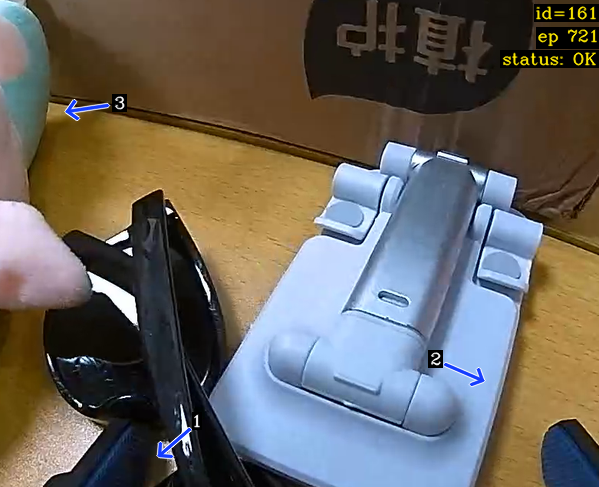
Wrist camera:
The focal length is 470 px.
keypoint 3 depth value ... 24.4 centimetres
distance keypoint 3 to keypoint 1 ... 20.9 centimetres
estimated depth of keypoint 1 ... 11.8 centimetres
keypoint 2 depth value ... 10.9 centimetres
